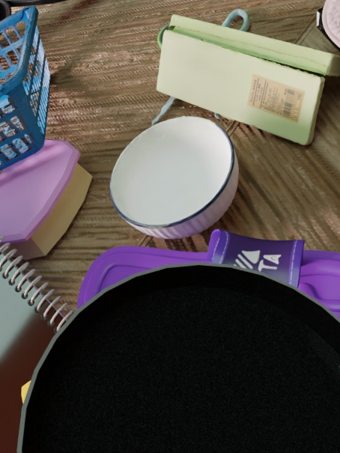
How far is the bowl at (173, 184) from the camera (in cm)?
62.2
